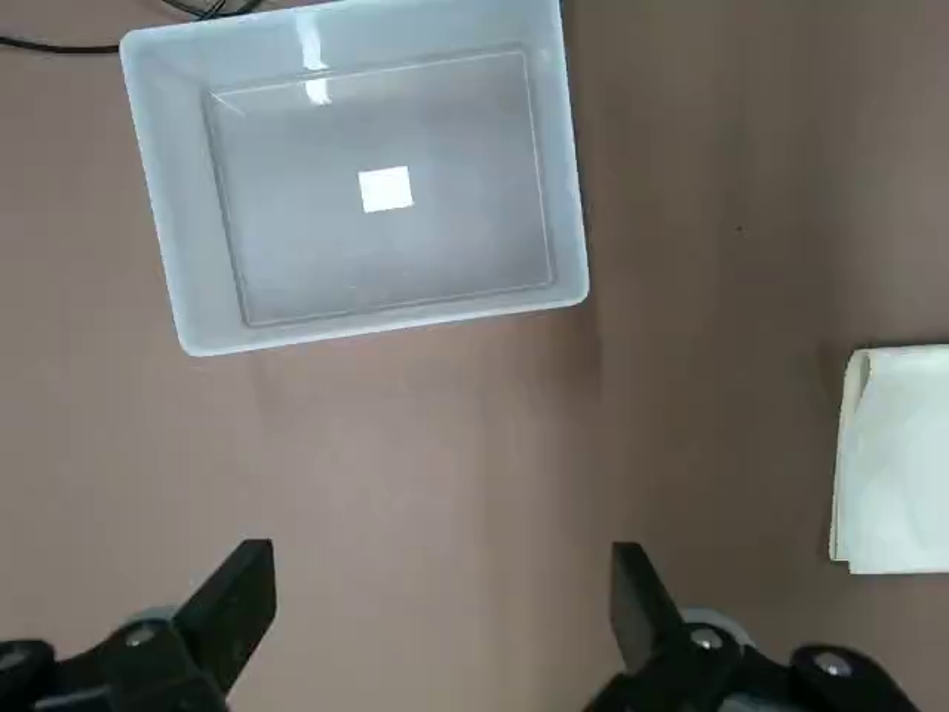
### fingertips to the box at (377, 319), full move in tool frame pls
left 0.081 metres, up 0.046 metres and forward 0.332 metres

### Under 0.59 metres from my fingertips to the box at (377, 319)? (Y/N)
Y

